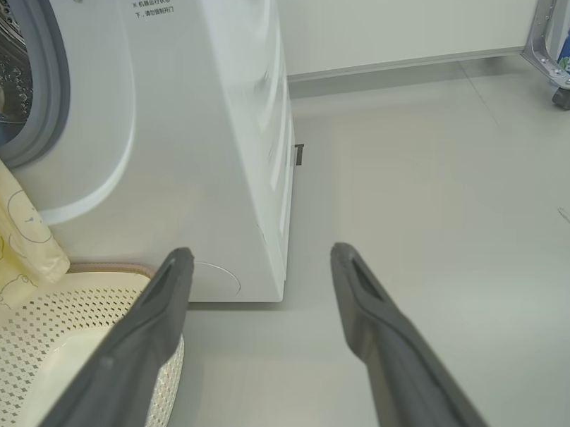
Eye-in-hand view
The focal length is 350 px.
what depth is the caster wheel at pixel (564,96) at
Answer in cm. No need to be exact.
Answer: 77 cm
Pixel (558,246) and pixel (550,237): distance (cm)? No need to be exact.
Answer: 2 cm
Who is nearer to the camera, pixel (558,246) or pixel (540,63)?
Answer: Pixel (558,246)
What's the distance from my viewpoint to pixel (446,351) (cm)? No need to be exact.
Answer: 47 cm
